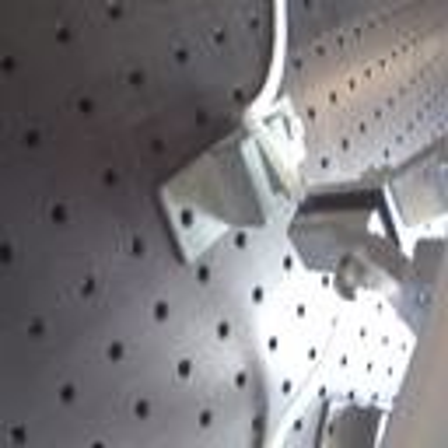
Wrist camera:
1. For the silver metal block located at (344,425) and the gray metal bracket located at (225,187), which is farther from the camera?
The silver metal block.
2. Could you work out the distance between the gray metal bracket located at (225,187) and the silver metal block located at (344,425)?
15.8 centimetres.
